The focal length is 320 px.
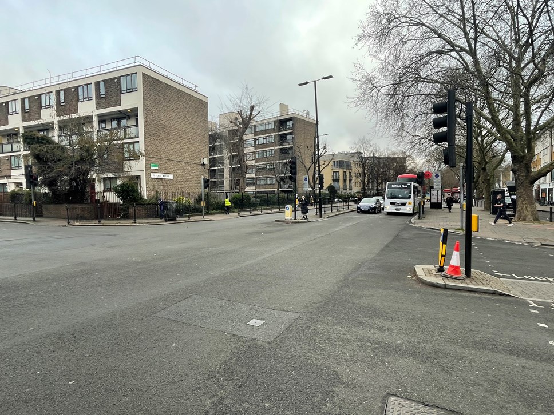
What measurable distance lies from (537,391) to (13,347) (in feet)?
16.9

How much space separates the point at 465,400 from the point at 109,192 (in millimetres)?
32927

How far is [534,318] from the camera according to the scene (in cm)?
433

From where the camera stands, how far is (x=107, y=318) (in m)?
4.26

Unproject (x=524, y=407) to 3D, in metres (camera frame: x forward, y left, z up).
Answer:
(2.47, -1.93, -1.57)

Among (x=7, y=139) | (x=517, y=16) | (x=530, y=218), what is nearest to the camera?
(x=517, y=16)

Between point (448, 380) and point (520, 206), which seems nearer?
point (448, 380)

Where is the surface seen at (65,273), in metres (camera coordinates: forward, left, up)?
(6.82, 4.56, -1.42)

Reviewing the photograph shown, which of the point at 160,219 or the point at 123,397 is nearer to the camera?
the point at 123,397

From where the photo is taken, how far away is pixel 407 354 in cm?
331

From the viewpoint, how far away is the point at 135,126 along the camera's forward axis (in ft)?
100

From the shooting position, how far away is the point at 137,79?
29906mm

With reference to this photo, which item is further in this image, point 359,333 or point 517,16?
point 517,16

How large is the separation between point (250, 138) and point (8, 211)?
47004mm

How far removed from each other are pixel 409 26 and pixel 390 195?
46.1 ft

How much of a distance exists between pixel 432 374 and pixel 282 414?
151cm

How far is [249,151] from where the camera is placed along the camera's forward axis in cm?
6925

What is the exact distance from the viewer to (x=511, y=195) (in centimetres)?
2728

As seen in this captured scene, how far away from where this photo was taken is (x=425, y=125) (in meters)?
22.8

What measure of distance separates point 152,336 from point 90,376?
0.86 metres

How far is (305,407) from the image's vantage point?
8.11 feet

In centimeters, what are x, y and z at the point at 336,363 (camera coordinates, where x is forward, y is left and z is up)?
(312, -58, -154)

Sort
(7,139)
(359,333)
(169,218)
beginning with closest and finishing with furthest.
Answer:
(359,333) → (169,218) → (7,139)
